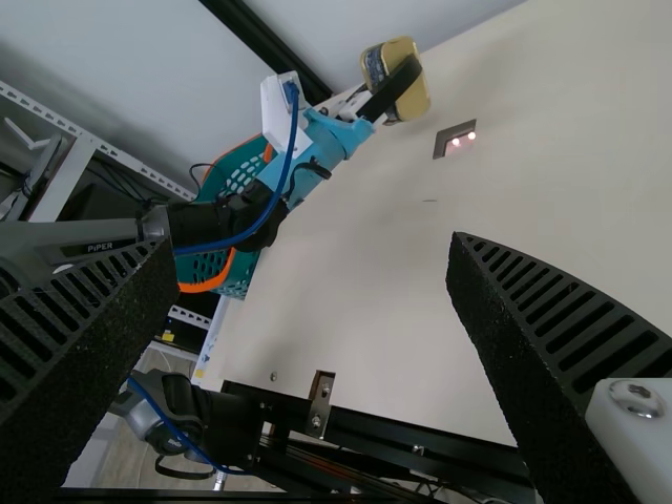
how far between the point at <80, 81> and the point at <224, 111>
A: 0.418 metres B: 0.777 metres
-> A
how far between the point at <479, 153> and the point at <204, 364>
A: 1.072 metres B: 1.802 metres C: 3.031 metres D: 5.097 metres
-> A
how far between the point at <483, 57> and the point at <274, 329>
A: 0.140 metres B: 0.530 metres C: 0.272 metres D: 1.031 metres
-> B
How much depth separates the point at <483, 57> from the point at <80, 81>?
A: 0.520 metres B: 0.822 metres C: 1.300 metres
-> A
